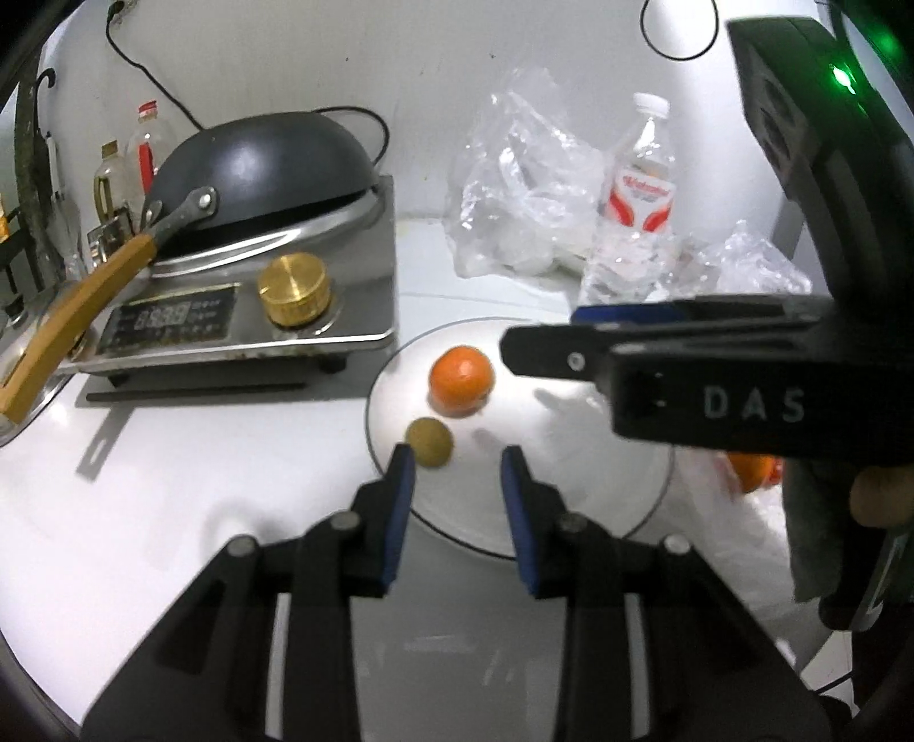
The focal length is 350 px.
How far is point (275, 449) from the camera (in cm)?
19.1
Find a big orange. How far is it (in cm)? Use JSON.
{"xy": [461, 379], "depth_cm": 19.0}
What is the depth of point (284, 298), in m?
0.16
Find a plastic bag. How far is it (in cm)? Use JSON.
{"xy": [525, 181], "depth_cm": 30.4}
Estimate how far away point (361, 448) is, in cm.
20.1
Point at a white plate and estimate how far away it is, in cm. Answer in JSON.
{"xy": [610, 478], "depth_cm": 18.0}
